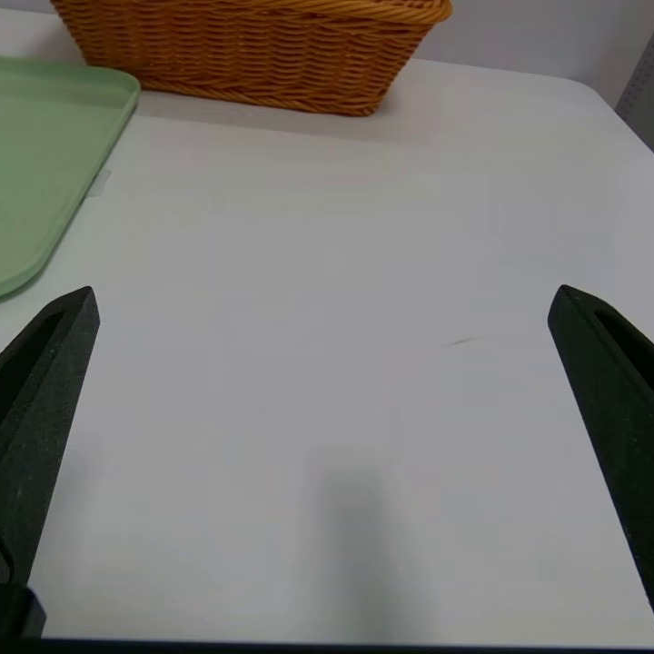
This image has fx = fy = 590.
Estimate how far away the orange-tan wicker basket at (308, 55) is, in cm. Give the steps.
True size: about 23.5 cm
Edge pixels: (84, 57), (409, 57)
Size in the image = 409 - 84 = 325 px
Depth = focal length * true size / size in the image = 590 * 23.5 / 325 = 42.7 cm
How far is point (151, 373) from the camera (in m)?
0.238
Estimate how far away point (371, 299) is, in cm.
28.7
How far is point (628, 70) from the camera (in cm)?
57.4
